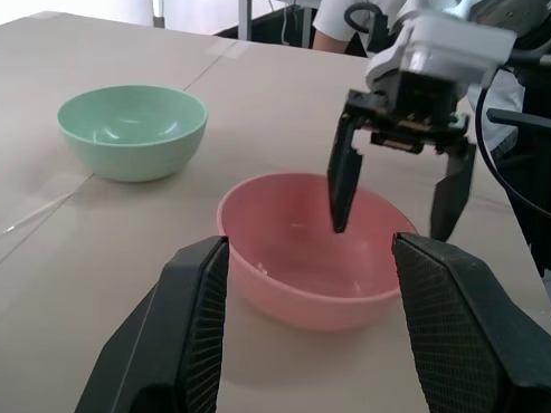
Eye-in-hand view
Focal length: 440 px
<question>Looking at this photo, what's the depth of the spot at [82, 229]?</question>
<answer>14.0 inches.</answer>
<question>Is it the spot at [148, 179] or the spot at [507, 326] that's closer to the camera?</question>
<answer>The spot at [507, 326].</answer>
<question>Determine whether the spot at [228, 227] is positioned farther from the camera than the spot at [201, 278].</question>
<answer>Yes.</answer>
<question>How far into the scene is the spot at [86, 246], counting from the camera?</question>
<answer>13.4 inches.</answer>
